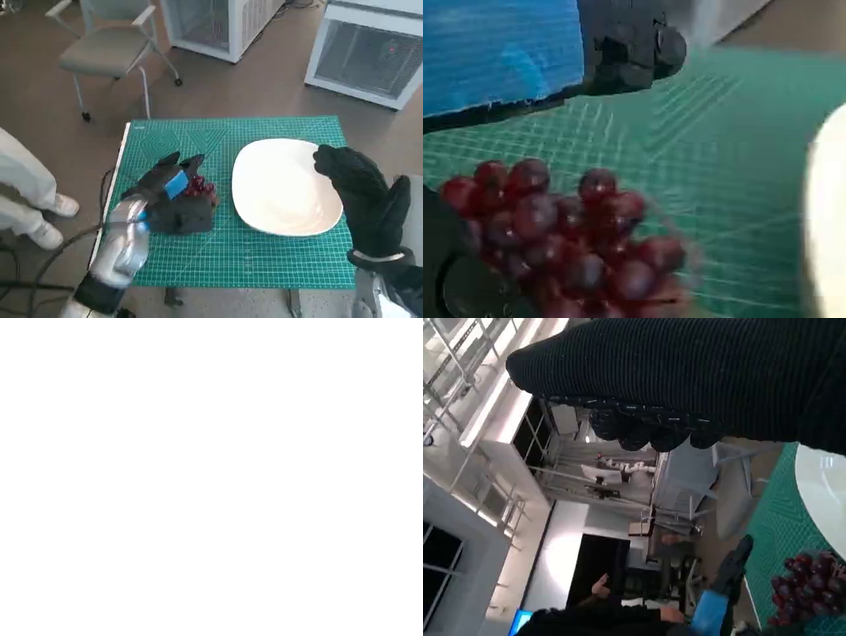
Q: Estimate how far the spot at <604, 122> lies from the spot at <843, 65> in the physical scene. Measure in mm. A rough figure will do. Tell me briefly.
A: That's roughly 217 mm.
Q: Based on this photo, what's the distance between the spot at <638, 175> and the spot at <529, 153>, in mm? A rough figure will do. Tell me briefly.
A: roughly 70 mm
Q: Distance between the spot at <698, 216> and the spot at <742, 107> please
Measure in mm. A rough figure will do. Tell me briefly.
A: About 120 mm, straight-line.
Q: In this picture, how far from the camera is the spot at <742, 107>, in mm? A rough figure will do. Tell me briefly.
A: I'd estimate 354 mm.
